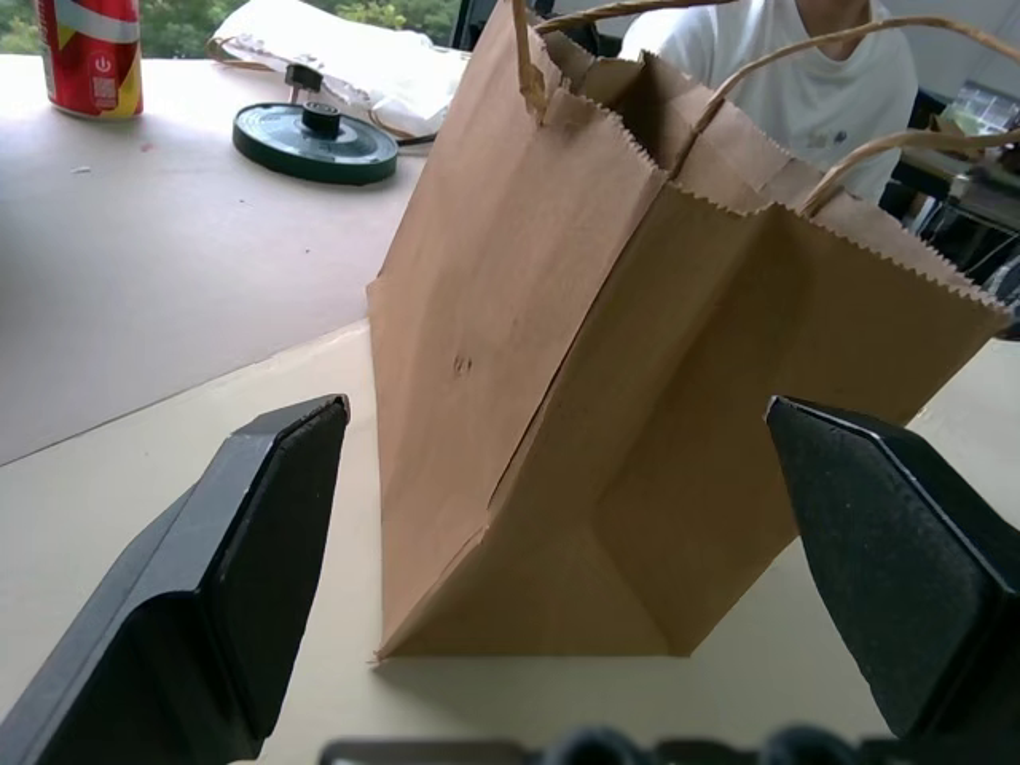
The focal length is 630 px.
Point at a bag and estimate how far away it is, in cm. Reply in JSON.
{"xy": [638, 367], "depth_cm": 12.5}
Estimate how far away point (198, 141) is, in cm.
43.6
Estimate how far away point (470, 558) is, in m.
0.146
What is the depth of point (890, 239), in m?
0.150
